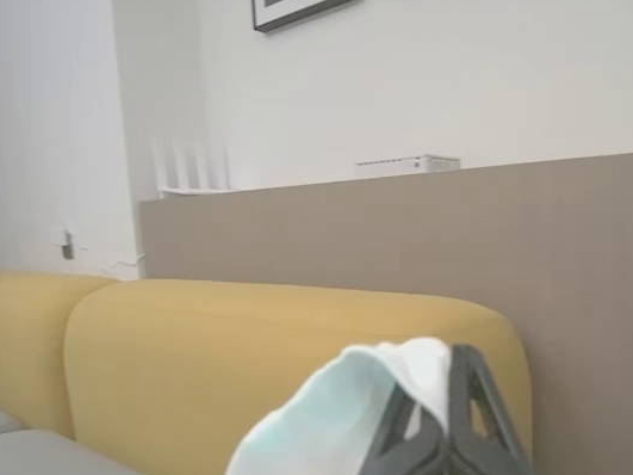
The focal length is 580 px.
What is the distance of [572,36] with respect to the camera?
1.130 m

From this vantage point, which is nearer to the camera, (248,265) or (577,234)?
(577,234)

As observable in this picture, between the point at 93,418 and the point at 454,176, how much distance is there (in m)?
1.031

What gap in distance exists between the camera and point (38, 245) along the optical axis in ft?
8.293

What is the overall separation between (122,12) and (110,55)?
0.429ft

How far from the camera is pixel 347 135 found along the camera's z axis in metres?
1.620

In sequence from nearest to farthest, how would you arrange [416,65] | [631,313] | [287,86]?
1. [631,313]
2. [416,65]
3. [287,86]

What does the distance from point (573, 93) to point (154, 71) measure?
1333mm

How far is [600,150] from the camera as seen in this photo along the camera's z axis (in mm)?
1091

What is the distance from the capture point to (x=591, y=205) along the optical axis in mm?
828

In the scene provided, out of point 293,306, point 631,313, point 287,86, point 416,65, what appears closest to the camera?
point 631,313

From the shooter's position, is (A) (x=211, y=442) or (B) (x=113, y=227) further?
(B) (x=113, y=227)

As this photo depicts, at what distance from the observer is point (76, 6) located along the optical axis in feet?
6.910

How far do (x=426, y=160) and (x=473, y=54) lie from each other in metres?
0.319

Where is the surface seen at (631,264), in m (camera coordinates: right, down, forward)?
(0.455, 0.034, 0.785)

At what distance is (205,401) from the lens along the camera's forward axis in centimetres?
108.2

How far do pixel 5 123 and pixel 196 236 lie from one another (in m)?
1.421

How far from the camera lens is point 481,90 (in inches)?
51.19

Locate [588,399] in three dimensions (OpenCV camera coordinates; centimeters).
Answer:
(42.4, 25.2, 83.9)

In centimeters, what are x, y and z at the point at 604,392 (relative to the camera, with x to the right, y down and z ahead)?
(44.1, 23.5, 81.8)

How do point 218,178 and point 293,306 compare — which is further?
point 218,178

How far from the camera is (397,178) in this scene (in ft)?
3.651

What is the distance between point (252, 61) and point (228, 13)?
193mm
